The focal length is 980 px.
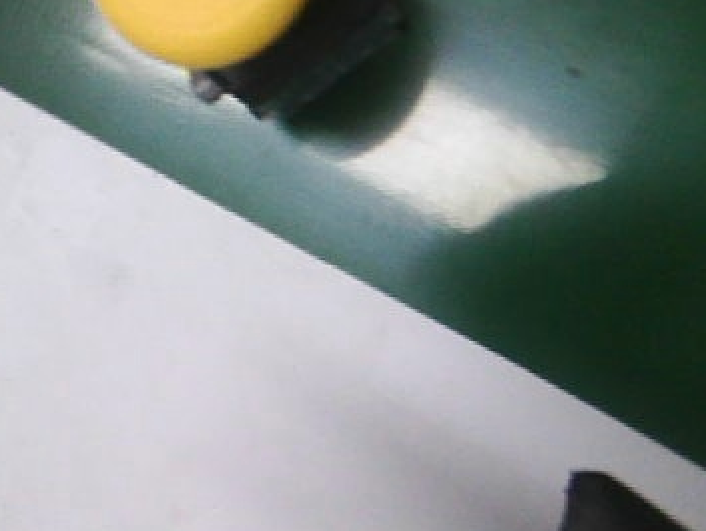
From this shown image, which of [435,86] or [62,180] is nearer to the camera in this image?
[435,86]

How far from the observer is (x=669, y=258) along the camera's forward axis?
0.681 ft

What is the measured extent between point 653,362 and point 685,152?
0.140ft

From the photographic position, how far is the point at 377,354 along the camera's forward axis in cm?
28.0

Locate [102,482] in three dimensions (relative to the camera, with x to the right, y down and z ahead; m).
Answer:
(-0.078, 0.067, 0.298)

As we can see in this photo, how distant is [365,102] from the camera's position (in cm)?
21.7

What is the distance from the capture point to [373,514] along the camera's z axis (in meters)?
0.280

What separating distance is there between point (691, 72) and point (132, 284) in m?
0.165

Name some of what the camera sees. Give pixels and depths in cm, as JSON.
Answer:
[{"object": "white desk", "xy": [122, 438], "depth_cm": 29.6}]

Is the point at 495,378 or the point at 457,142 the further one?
the point at 495,378

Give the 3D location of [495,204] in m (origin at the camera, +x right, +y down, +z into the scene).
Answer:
(0.030, -0.013, 0.213)

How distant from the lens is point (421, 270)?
21.8cm

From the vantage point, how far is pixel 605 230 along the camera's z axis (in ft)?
0.688

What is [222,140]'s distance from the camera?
22.4 cm

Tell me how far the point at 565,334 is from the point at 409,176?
47 mm

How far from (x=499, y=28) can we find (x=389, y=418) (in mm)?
117

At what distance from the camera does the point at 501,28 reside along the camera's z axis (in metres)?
0.211
